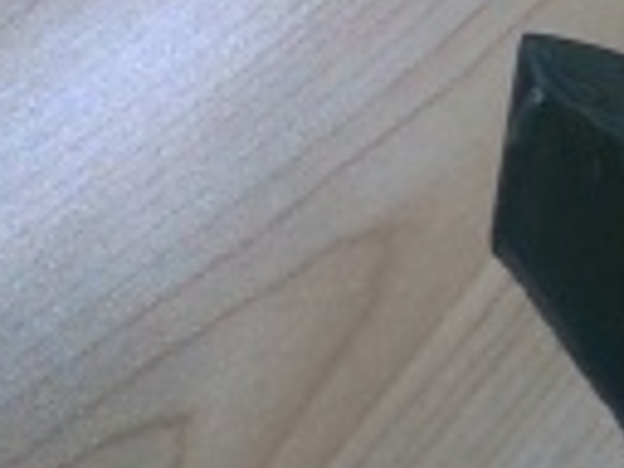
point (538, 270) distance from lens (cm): 10.4
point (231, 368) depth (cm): 13.6
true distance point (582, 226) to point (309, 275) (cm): 5.3
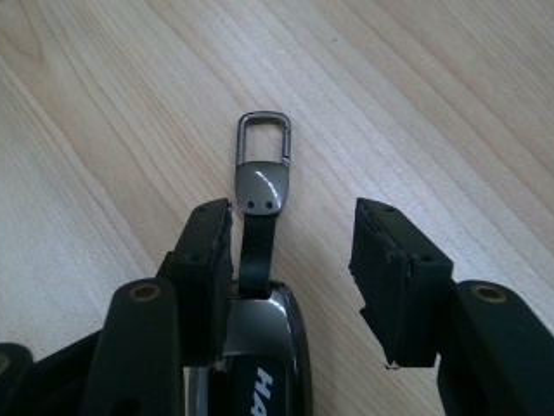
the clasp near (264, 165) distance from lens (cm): 14.2
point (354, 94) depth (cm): 15.5
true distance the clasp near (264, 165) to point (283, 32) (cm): 6.3
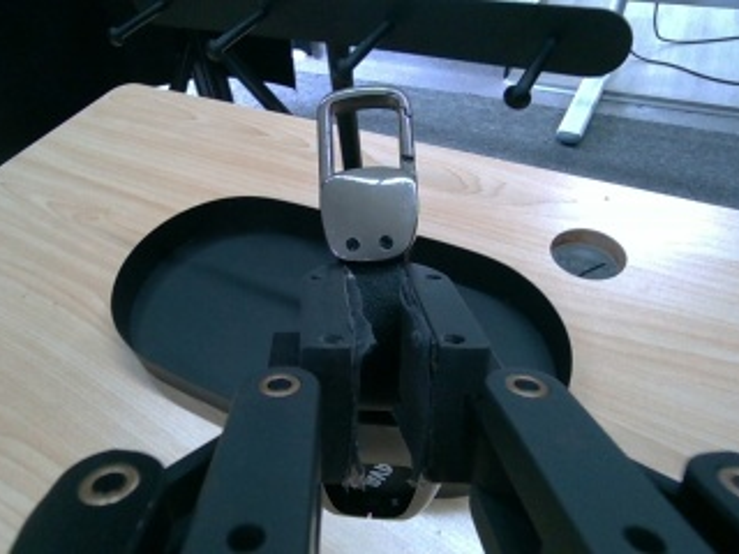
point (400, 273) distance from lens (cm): 10.3
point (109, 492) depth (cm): 5.4
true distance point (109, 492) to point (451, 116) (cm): 166.2
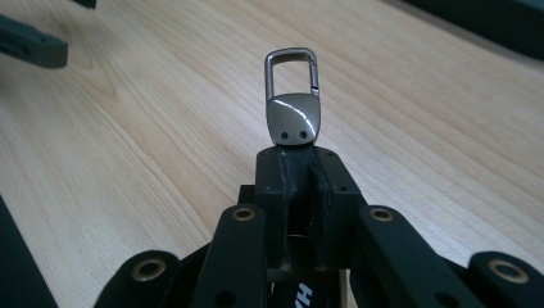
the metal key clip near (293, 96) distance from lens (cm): 9.2
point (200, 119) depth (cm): 18.9
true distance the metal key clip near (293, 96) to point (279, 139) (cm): 1.5
